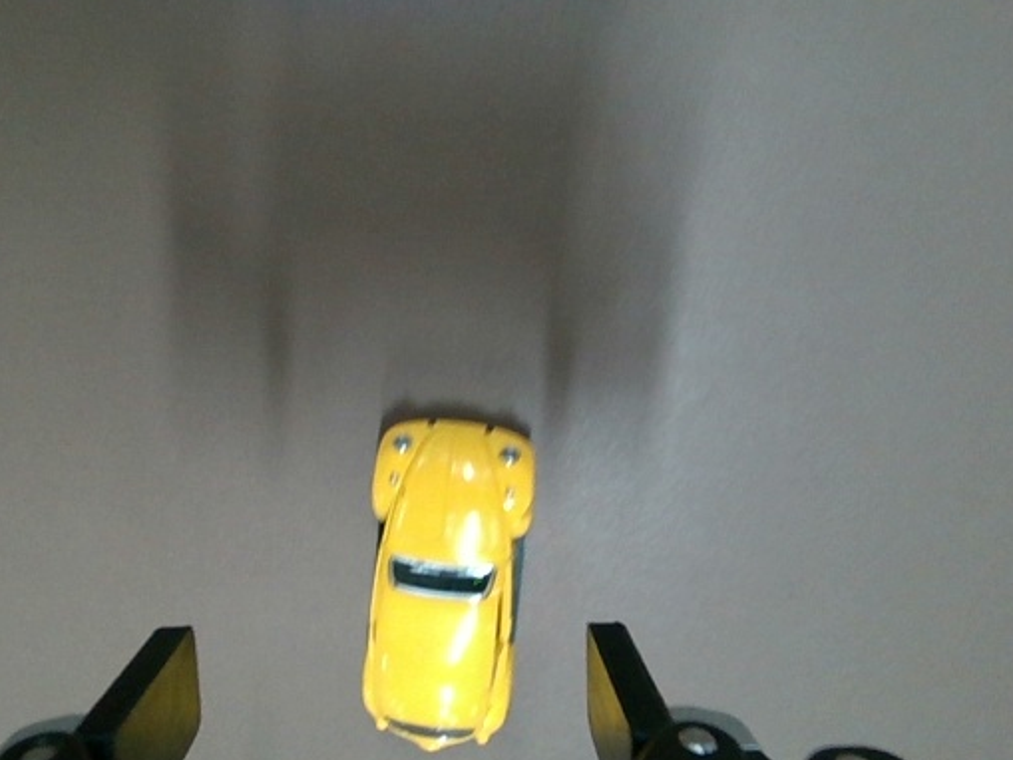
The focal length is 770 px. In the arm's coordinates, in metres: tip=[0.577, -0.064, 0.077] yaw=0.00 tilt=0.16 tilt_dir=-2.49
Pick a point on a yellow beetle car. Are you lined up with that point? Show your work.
Yellow beetle car: at (446, 579)
Where the gripper would land: (421, 557)
Error right in the image ≈ 0.007 m
Error up in the image ≈ -0.005 m
Image right, in the arm's axes = (cos(yaw), sin(yaw)) = (cos(0.00), sin(0.00)) = (1.000, 0.000)
Image up, in the arm's axes = (-sin(yaw), cos(yaw)) = (0.000, 1.000)
Move = error right × image right + error up × image up = 0.007 × (1.000, 0.000) + (-0.005) × (0.000, 1.000) = (0.007, -0.005) m
Target = tip + move = (0.577, -0.064) + (0.007, -0.005) = (0.584, -0.069) m
Length of the move = √(0.007² + (-0.005)²) = 0.009 m
Lined up (within 0.02 m)? 0.009 < 0.02, so yes
